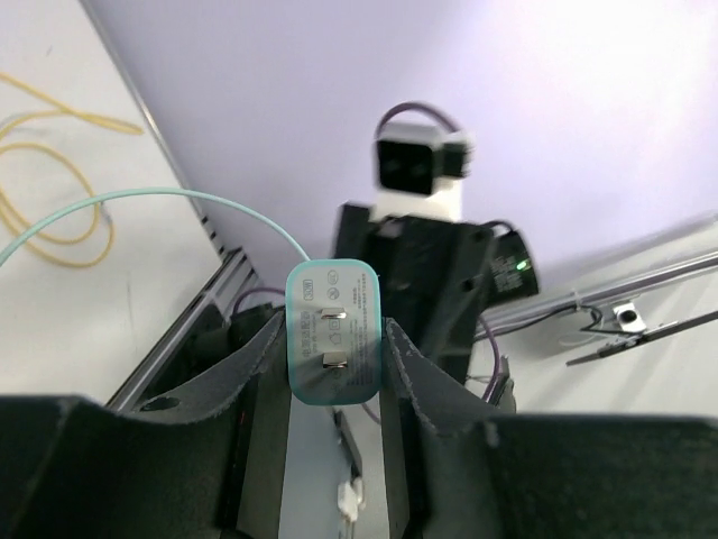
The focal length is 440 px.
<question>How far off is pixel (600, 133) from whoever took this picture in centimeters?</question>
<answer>72.7</answer>
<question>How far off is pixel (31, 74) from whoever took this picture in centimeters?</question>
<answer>45.9</answer>
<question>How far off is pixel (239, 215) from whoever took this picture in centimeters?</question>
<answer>77.9</answer>
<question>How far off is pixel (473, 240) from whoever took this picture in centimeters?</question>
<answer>26.7</answer>
